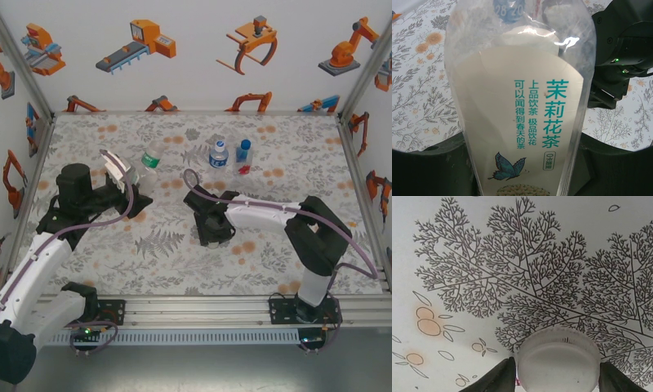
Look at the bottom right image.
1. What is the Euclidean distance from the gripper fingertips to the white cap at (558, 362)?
1.5 cm
